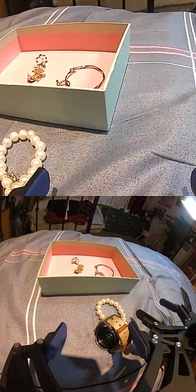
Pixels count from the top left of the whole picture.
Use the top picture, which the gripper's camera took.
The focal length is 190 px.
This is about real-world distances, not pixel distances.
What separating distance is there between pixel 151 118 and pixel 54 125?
0.310 ft

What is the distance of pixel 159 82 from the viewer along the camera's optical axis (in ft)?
0.68

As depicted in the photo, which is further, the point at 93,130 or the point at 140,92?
the point at 140,92

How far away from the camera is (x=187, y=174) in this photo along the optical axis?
126mm

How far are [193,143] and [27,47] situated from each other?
298 mm

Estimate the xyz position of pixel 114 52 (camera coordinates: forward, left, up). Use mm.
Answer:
(275, -24, 70)

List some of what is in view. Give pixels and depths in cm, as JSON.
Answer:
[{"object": "bed", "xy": [179, 117], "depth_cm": 16.1}]

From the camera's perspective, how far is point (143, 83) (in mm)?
213

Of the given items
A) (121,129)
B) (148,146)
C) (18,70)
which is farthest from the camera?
(18,70)

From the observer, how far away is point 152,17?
357 millimetres

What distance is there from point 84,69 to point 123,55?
65 millimetres

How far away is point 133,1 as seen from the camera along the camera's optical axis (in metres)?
1.15

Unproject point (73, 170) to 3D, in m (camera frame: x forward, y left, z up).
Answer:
(0.138, 0.020, -0.057)

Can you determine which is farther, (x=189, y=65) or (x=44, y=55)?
(x=44, y=55)

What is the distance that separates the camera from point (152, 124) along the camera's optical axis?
16.0 centimetres

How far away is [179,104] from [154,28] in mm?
203

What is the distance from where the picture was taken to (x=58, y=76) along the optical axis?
0.24 meters

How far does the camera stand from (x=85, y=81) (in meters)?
0.23
